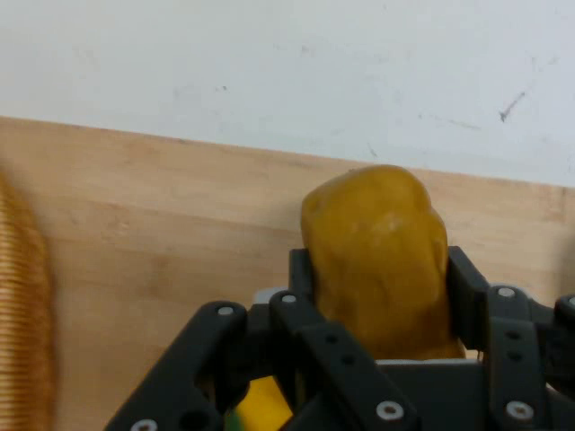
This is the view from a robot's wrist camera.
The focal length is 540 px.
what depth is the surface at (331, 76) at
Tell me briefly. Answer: About 33.8 cm from the camera.
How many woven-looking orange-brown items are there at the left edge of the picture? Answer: There is one.
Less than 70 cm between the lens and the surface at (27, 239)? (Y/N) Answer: Y
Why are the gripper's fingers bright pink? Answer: They aren't pink; they're black.
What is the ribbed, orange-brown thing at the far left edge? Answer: Part of what looks like a woven basket
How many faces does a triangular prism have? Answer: Five
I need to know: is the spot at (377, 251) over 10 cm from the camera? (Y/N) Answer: Y
